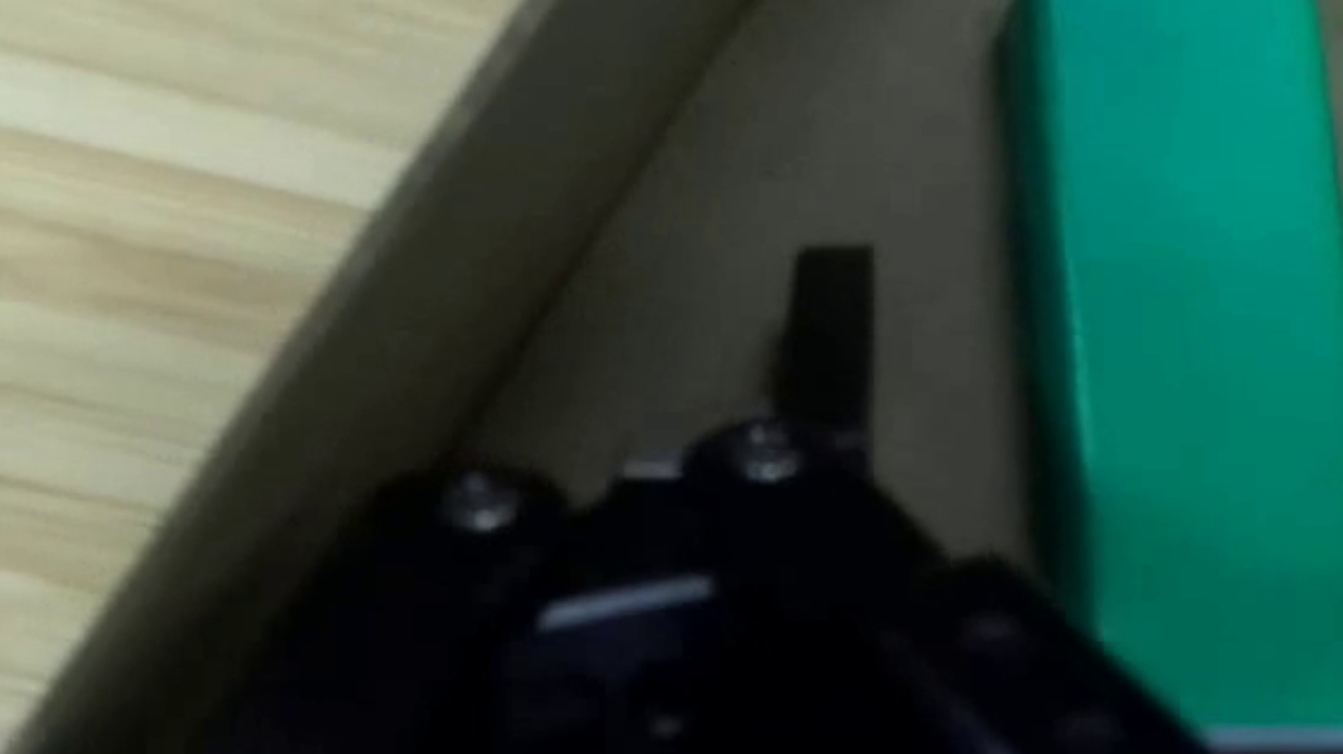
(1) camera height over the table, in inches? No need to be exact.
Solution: 7 inches
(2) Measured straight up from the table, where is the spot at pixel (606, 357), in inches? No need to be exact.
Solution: 0 inches
